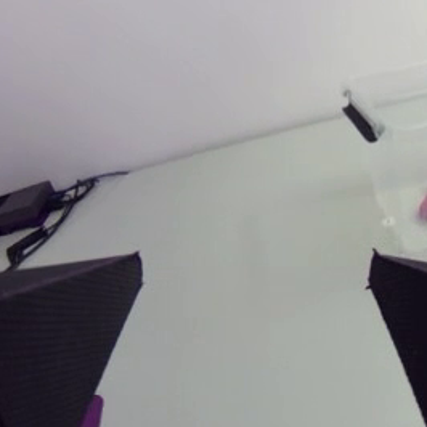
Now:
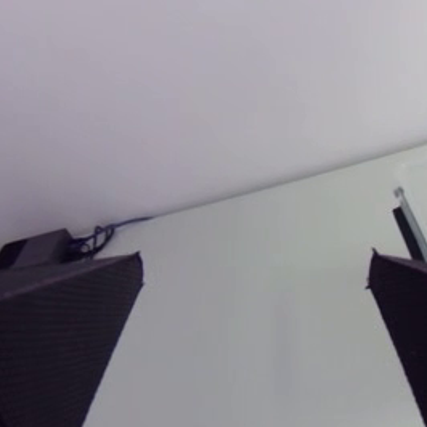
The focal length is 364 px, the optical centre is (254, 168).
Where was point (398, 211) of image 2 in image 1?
[349, 108]
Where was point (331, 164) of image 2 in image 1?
[295, 121]
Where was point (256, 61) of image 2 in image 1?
[232, 25]
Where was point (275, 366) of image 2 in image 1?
[244, 264]
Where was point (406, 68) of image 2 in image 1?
[360, 37]
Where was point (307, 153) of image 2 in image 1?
[273, 109]
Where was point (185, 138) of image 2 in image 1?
[167, 92]
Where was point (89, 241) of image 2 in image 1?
[70, 192]
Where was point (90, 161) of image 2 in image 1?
[79, 112]
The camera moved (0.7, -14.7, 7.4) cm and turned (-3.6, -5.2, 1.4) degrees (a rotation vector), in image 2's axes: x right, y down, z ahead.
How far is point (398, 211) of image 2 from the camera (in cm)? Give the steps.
Same point in image 1: (349, 108)
Lens distortion: too large to triangulate
Depth by eye: about 33.6 cm
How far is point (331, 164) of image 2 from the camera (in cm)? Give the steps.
Same point in image 1: (295, 121)
Lens distortion: small
With the camera's turn undone = (295, 121) rotated by (3.6, 5.2, -1.4) degrees = (328, 95)
Shift in y = 95 - 164 = -69 px
Pixels from centre = 95 - 168 = -73 px
Depth = (focal length * move down - pixels from centre * move ahead) / shift = (364 * (-14.7) - (-73) * 7.4) / (-69) = (-5350.8 - (-540.2)) / (-69) = -4810.6 / (-69) = 69.7 cm
